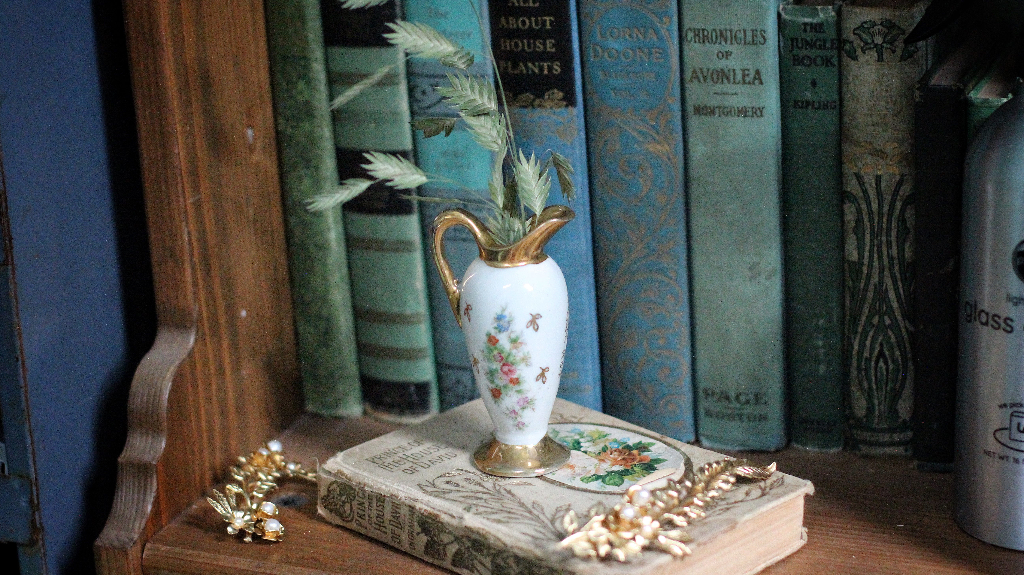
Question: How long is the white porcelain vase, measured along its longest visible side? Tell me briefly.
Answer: Estimated 104 mm.

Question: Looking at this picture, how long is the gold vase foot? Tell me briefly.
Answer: It's about 39 mm long.

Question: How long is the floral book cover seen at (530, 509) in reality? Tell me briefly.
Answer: It's about 191 mm long.

